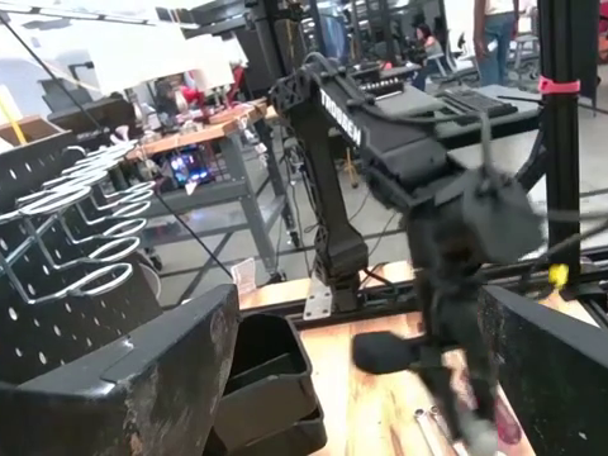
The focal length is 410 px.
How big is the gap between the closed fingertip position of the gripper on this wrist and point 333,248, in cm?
55.9

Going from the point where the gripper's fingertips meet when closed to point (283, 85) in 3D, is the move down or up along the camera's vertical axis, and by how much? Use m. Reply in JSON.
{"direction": "up", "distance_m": 0.207}

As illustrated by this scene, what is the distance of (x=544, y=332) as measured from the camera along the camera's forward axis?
79 millimetres

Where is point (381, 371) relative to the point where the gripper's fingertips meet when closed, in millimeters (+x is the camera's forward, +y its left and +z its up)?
(235, -50, -102)

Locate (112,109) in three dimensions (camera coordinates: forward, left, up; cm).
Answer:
(212.3, 96.2, 59.6)

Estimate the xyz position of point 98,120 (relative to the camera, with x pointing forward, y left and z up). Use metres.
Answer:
(2.166, 1.051, 0.548)

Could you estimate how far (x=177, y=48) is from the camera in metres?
1.86

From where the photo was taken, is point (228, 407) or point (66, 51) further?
point (66, 51)

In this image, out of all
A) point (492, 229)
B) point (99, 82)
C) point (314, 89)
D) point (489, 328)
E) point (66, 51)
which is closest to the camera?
point (489, 328)

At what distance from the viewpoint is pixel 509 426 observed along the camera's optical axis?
1.422 feet

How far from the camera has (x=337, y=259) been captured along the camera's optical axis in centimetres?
67.2

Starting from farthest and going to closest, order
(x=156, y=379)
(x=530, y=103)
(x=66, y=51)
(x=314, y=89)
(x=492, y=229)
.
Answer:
(x=66, y=51) > (x=530, y=103) > (x=314, y=89) > (x=492, y=229) > (x=156, y=379)

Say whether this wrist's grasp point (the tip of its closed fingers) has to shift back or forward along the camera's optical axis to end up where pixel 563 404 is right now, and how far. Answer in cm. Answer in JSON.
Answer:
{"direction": "back", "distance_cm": 3.5}

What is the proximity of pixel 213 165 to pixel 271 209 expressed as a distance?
436 mm

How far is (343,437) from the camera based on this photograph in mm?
509

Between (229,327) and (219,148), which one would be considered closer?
(229,327)

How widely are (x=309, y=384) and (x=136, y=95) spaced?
213.6cm

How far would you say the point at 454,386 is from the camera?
1.177 feet

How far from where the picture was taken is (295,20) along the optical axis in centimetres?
122.4

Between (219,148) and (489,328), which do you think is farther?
(219,148)

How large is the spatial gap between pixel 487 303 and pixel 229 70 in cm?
222.9

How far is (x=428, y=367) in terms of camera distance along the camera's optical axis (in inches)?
13.67

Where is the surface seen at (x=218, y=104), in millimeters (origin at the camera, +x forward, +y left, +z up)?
(2277, 463, 673)

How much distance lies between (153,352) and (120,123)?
235.4 cm

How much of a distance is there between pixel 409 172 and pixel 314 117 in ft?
0.81

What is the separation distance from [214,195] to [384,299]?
5.076ft

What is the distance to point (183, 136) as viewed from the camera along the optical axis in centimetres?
200.8
